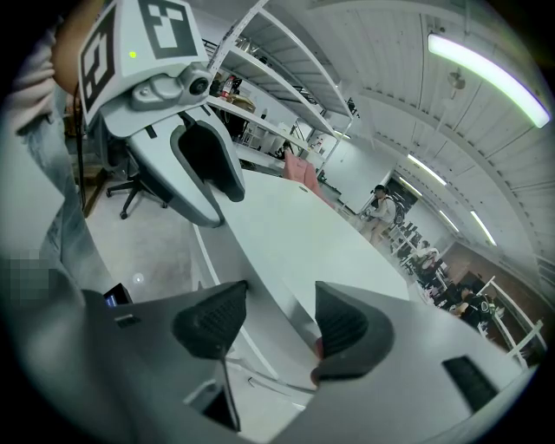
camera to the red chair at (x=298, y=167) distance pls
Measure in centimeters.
149
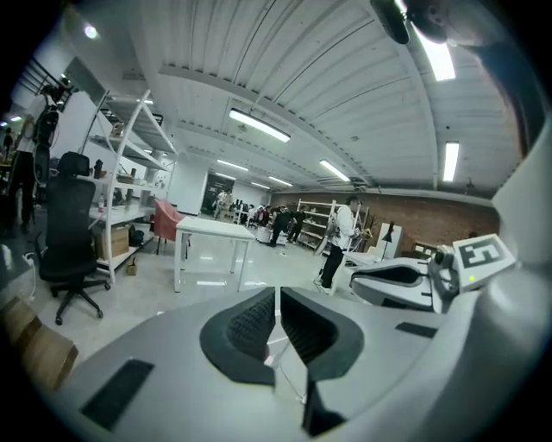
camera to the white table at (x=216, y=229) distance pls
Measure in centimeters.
130
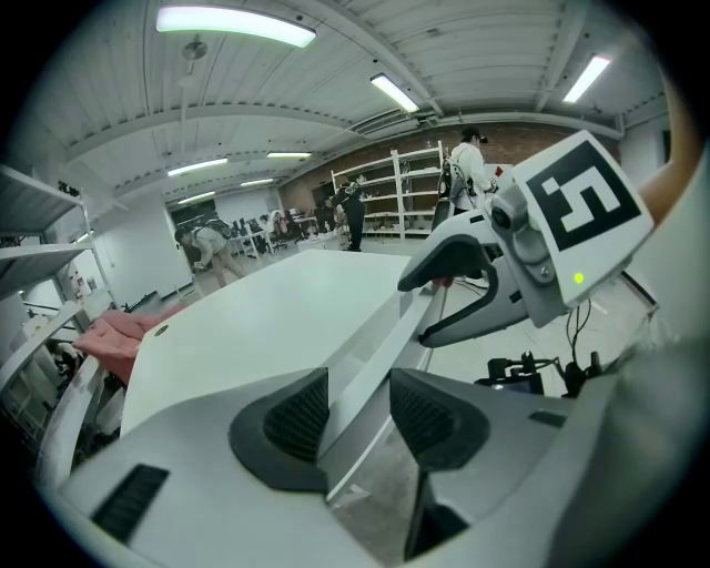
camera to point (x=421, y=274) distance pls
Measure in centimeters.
17
